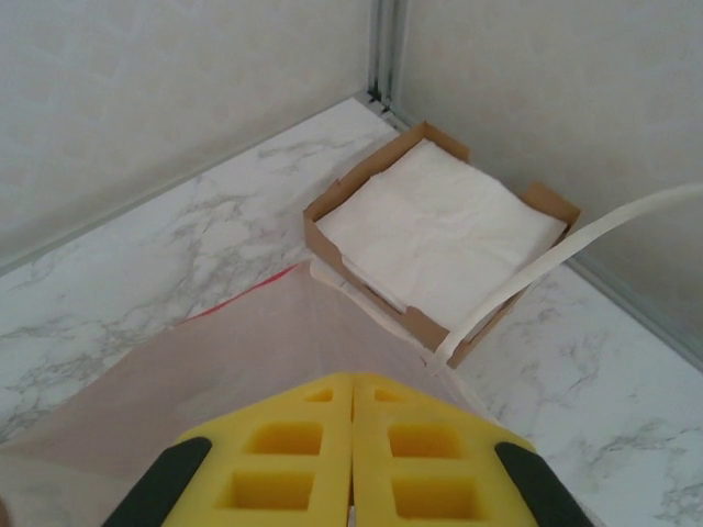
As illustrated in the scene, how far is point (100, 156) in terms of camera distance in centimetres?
46.4

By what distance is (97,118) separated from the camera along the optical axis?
1.422ft

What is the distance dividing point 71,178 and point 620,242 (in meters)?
0.61

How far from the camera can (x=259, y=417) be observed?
0.07 metres

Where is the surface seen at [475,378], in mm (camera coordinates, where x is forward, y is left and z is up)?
(401, -117, -109)

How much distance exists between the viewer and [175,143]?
20.16 inches

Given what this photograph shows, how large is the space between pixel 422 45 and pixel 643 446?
1.696 feet

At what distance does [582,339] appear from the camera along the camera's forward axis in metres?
0.42

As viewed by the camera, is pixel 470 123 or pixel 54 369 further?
pixel 470 123

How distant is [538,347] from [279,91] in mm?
437

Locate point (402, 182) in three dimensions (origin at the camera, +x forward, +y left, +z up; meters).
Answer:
(0.493, -0.060, 0.090)

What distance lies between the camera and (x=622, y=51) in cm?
38.3

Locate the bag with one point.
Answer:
[274, 351]

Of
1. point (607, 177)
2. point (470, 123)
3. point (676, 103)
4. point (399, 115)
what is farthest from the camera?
point (399, 115)

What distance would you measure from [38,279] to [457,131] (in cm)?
54.5

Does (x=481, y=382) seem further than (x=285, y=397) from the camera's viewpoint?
Yes

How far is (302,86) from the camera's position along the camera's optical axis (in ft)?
1.90

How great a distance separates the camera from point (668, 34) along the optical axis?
0.35m
